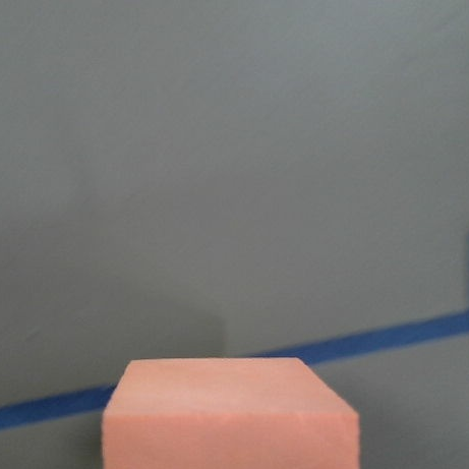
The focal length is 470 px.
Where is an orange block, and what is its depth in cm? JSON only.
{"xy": [211, 422], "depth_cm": 11.1}
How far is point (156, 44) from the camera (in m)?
0.19
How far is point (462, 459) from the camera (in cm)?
19.4
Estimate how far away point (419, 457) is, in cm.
19.4
